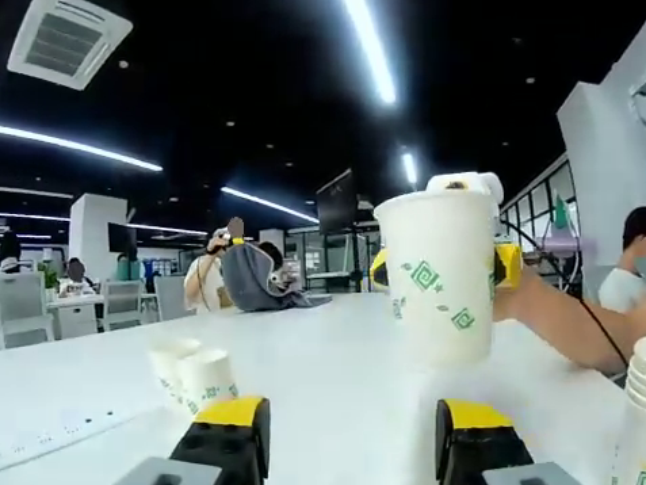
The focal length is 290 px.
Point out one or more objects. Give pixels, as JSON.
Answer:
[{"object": "desk", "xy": [92, 386]}]

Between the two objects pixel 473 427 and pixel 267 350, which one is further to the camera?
pixel 267 350

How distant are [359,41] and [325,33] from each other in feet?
0.954

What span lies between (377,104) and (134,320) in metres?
3.345

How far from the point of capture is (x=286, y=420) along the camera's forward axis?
259mm

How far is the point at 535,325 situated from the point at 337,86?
2.859 meters

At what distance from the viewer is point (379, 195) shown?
233.19 inches

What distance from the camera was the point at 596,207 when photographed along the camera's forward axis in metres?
1.733

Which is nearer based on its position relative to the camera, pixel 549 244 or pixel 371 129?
pixel 549 244

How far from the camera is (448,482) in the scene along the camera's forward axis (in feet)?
0.177

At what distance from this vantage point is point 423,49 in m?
1.949

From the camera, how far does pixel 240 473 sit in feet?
0.185

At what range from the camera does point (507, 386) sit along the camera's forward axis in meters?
0.264

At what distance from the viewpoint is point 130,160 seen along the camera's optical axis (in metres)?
3.372

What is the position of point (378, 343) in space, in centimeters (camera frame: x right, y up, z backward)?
(11.1, -20.6, -55.4)

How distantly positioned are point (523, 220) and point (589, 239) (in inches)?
146.96

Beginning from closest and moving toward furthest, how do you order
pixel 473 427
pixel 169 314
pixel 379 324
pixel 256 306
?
pixel 473 427
pixel 379 324
pixel 256 306
pixel 169 314

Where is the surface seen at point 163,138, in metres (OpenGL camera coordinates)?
(-2.114, 1.384, -3.171)
